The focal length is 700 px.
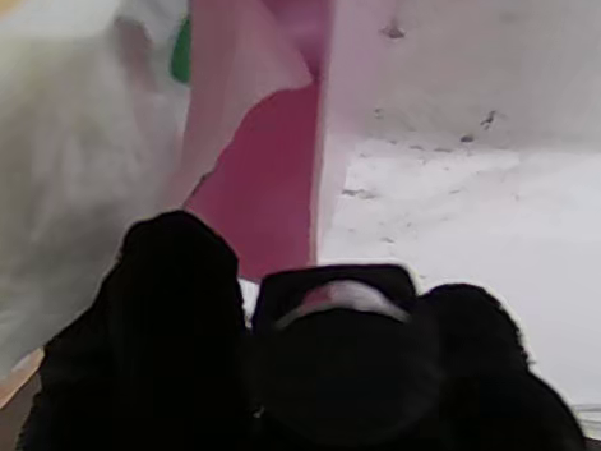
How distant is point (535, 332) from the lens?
0.938 ft

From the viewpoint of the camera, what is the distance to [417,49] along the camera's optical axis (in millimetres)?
174

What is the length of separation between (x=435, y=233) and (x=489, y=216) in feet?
0.071

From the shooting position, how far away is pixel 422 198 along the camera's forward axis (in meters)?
0.230

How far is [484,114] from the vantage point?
187 millimetres

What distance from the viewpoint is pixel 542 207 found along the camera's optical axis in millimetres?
213

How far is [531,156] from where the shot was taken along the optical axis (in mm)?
196

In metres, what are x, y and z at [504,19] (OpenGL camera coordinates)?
(0.041, 0.042, -0.160)

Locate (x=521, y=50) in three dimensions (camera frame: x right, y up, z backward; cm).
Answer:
(4.6, 3.7, -16.6)

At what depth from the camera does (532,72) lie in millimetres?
171

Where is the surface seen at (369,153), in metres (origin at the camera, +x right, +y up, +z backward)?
(0.019, 0.020, -0.216)

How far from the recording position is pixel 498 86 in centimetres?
17.7

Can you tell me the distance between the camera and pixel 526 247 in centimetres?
23.5
